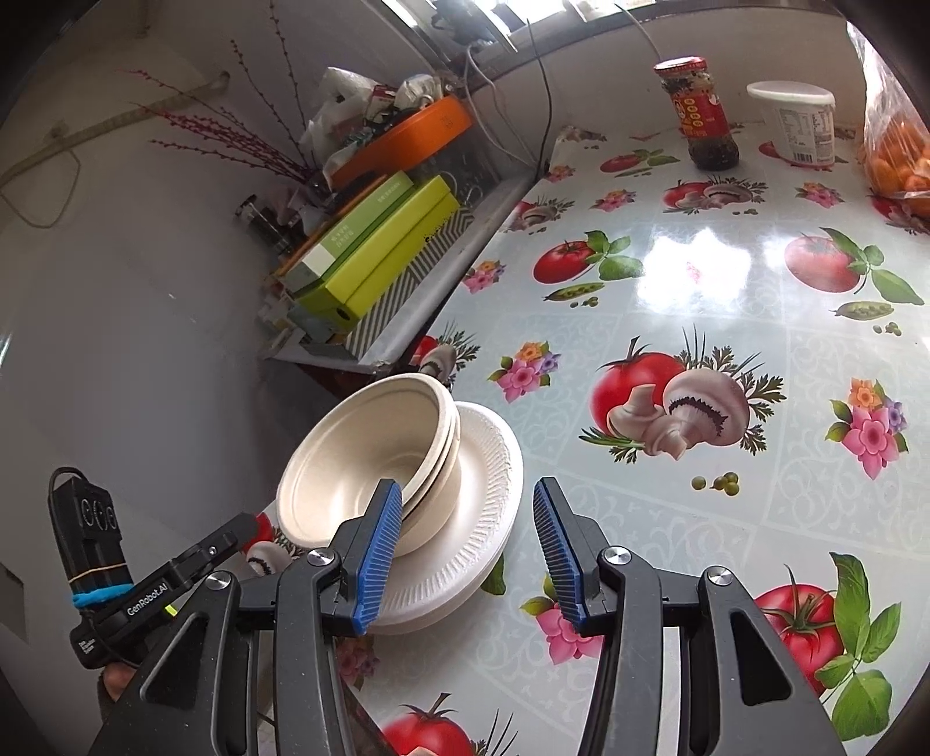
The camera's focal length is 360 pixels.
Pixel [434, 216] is 5.4 cm above the work surface.
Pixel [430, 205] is 7.2 cm above the work surface.
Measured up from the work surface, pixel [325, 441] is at 6.9 cm.
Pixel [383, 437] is 4.2 cm above the work surface.
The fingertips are 8.1 cm off the work surface.
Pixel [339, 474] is 4.9 cm above the work surface.
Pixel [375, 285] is 5.0 cm above the work surface.
